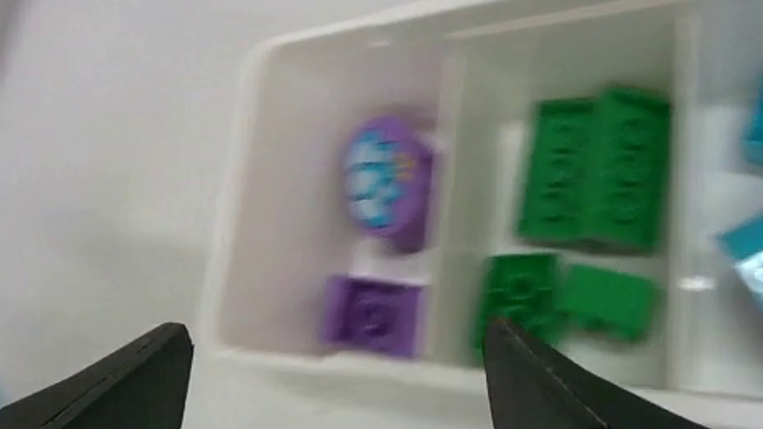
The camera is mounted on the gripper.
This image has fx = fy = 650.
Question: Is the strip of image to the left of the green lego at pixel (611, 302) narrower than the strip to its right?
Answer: No

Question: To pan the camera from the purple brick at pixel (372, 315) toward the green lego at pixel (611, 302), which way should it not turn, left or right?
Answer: Left

